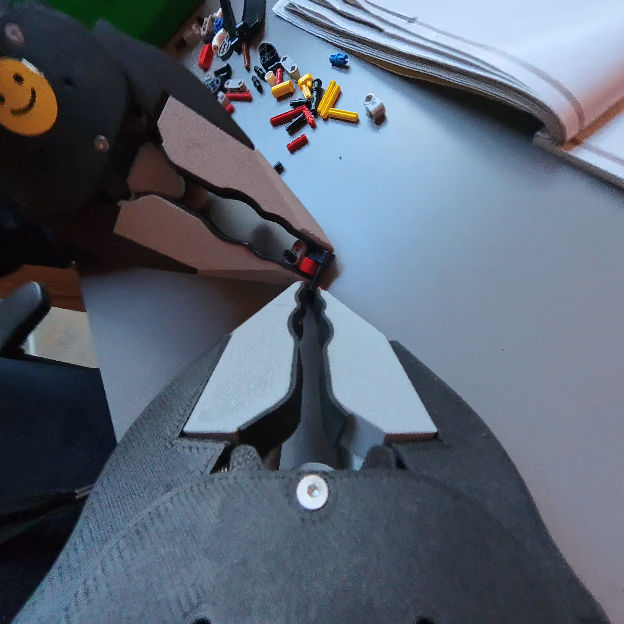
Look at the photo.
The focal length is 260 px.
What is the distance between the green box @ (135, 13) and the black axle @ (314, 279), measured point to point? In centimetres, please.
37.5 cm
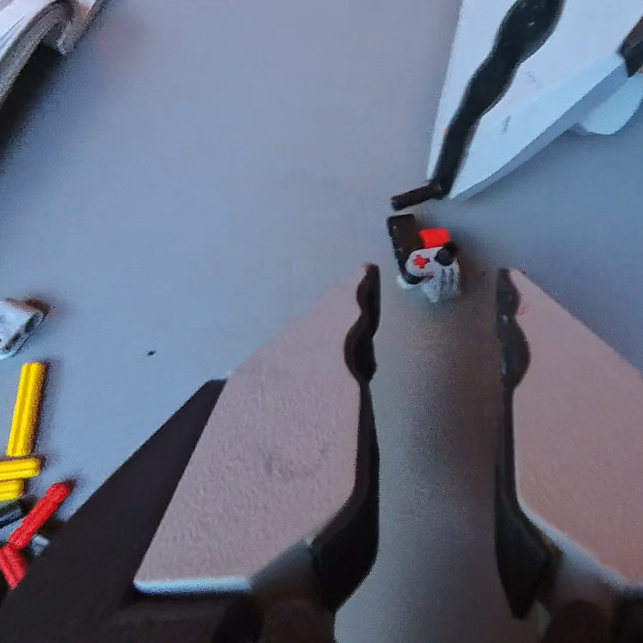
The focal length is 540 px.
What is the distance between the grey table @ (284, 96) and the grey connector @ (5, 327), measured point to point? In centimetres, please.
11.0 cm
